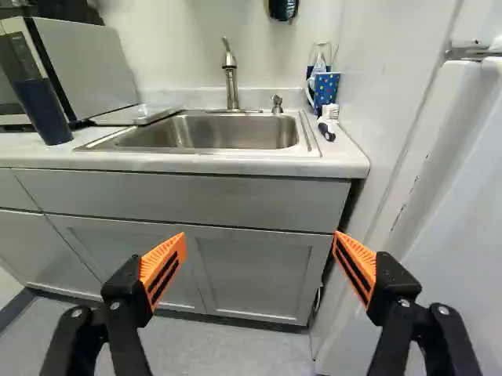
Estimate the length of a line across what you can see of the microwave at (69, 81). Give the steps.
True size ≈ 32.7 cm
Opposite edges: (69, 21), (69, 123)
Size in pixels = 123 − 21 = 102 px
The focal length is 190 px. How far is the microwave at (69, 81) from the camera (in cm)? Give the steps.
Depth = focal length × true size ÷ size in pixels = 190 × 32.7 ÷ 102 = 60.9 cm
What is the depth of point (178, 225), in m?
0.54
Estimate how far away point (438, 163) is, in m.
0.22
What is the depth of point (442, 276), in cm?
28.7
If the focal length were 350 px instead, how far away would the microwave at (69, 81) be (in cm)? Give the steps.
Depth = focal length × true size ÷ size in pixels = 350 × 32.7 ÷ 102 = 112.2 cm
